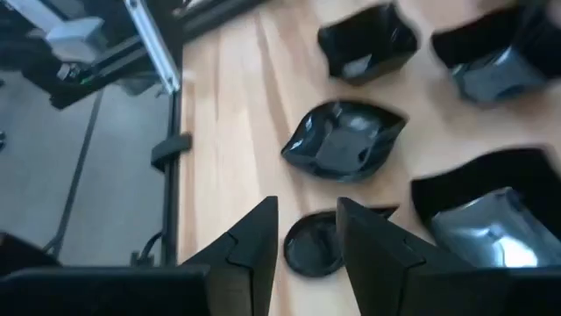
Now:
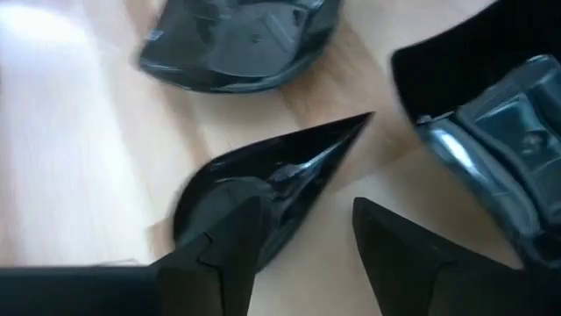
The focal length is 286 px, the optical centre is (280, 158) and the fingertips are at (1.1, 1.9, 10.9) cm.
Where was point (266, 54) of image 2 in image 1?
[348, 160]
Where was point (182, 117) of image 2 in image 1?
[296, 185]
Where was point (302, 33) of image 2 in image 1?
[370, 153]
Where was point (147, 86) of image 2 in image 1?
[279, 165]
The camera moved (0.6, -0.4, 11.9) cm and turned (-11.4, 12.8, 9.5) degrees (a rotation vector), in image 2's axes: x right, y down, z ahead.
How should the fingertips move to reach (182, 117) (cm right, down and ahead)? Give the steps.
In image 1: (296, 185)
Lens distortion: small
Corrected for the turn = (296, 185) rotated by (11.4, -12.8, -9.5) degrees = (231, 130)
Disparity in x = 231 - 182 = 49 px
Pixels from centre = 231 - 280 = -49 px
Depth = (focal length × move right - pixels from centre × move ahead) / disparity = (286 × 0.6 - (-49) × 11.9) / 49 = (171.6 - (-583.1)) / 49 = 754.7 / 49 = 15.4 cm
Right of the camera = (x - centre x) × depth / focal length = (182 - 280) × 15.4 / 286 = -5.3 cm
Down from the camera = (y - centre y) × depth / focal length = (117 - 158) × 15.4 / 286 = -2.2 cm
From the fingertips = (right, down, depth) - fingertips = (-5.3, -2.2, 15.4) - (1.1, 1.9, 10.9) = (-6.4, -4.1, 4.5) cm
Between the fingers? no
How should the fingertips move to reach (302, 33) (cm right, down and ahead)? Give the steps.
In image 1: (370, 153)
Lens distortion: small
Corrected for the turn = (370, 153) rotated by (11.4, -12.8, -9.5) degrees = (298, 87)
Disparity in y = 87 - 33 = 54 px
Pixels from centre = 87 - 158 = -71 px
Depth = (focal length × move down - pixels from centre × move ahead) / disparity = (286 × (-0.4) - (-71) × 11.9) / 54 = (-114.4 - (-844.9)) / 54 = 730.5 / 54 = 13.5 cm
Right of the camera = (x - centre x) × depth / focal length = (302 - 280) × 13.5 / 286 = 1.0 cm
Down from the camera = (y - centre y) × depth / focal length = (33 - 158) × 13.5 / 286 = -5.9 cm
From the fingertips = (right, down, depth) - fingertips = (1.0, -5.9, 13.5) - (1.1, 1.9, 10.9) = (-0.1, -7.8, 2.6) cm
Between the fingers? no
